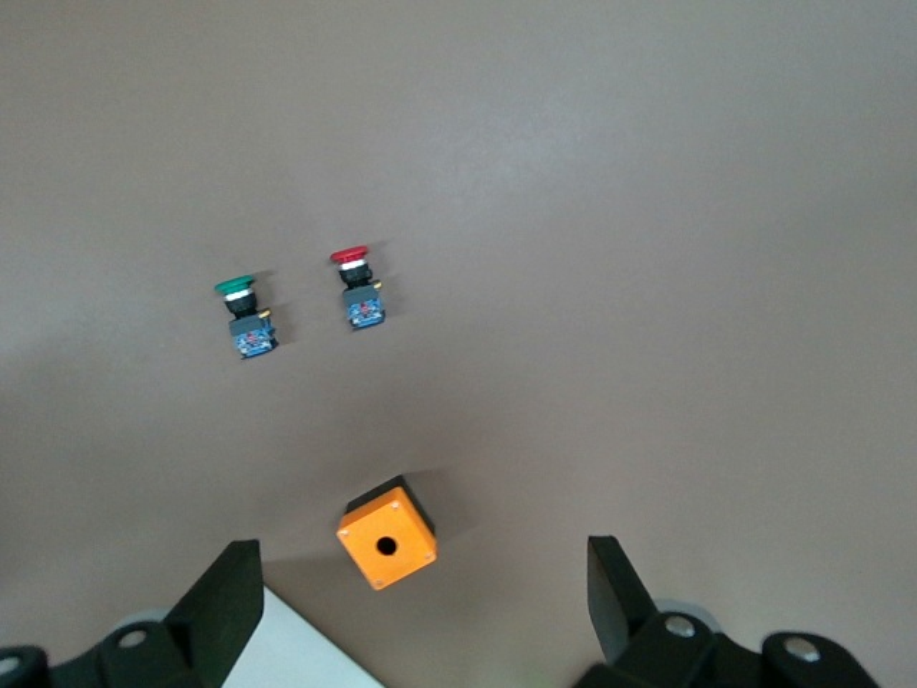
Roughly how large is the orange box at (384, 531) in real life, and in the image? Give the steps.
Physical size ≈ 8.4 cm
Opposite edges: (368, 502), (409, 573)
Size in the image = sqrt((409 - 368)^2 + (573 - 502)^2) = 82 px
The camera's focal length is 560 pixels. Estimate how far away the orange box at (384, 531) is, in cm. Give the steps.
Distance = focal length * physical size / size in the image = 560 * 8.4 / 82 = 57.4 cm
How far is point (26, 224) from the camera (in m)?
0.54
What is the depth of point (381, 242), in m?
0.56
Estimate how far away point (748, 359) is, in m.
0.60
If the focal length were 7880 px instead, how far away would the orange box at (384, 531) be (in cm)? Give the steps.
Distance = focal length * physical size / size in the image = 7880 * 8.4 / 82 = 807.2 cm
